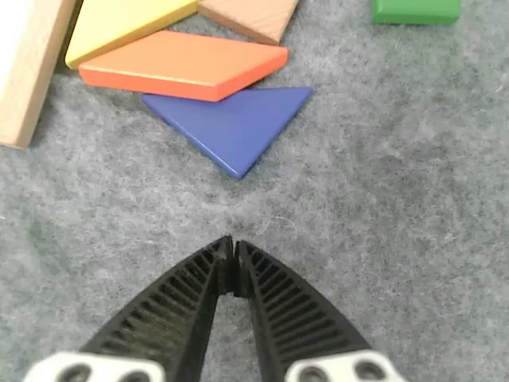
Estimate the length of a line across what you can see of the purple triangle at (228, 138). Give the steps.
Actual span ≈ 2.9 cm
Edge pixels: (226, 98), (230, 174)
Span in the image = √((230 - 226)² + (174 - 98)²) = 76 px
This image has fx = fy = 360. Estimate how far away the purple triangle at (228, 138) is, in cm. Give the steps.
Distance = focal length · actual span / span in the image = 360 · 2.9 / 76 = 13.7 cm
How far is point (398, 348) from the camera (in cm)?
13.9
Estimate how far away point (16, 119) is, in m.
0.13
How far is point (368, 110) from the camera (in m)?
0.15
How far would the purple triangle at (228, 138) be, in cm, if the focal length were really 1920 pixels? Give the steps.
Distance = focal length · actual span / span in the image = 1920 · 2.9 / 76 = 73.3 cm
